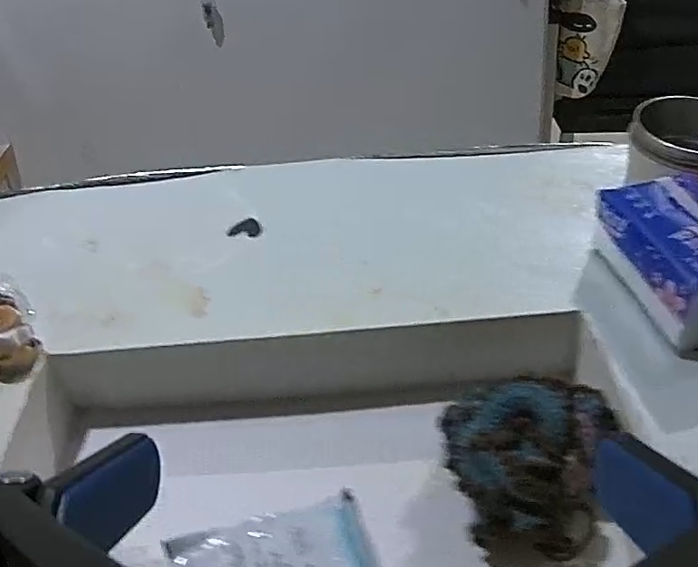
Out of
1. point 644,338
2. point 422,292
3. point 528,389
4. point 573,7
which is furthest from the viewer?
point 573,7

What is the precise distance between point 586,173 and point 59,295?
0.452 meters

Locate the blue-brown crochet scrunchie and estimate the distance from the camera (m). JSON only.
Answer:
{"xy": [528, 473], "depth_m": 0.287}

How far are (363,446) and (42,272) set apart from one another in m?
0.327

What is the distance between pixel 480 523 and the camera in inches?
12.05

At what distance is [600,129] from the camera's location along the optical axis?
51.32 inches

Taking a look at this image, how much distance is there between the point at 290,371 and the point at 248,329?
7.9 cm

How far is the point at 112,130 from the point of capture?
49.84 inches

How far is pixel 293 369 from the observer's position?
385mm

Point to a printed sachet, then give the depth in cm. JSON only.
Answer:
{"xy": [293, 559], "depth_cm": 31.8}

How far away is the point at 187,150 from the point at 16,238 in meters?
0.749

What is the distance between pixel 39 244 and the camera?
1.836 feet

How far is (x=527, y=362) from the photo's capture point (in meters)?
0.382

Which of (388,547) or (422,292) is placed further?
(422,292)

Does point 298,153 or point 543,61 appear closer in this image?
point 543,61

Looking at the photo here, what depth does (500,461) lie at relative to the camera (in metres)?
0.294

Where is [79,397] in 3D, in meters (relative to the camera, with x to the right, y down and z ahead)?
(-0.169, 0.071, 0.395)

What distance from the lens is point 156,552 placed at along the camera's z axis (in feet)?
1.070

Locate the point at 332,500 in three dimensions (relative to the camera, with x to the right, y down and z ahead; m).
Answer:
(-0.010, 0.114, 0.344)
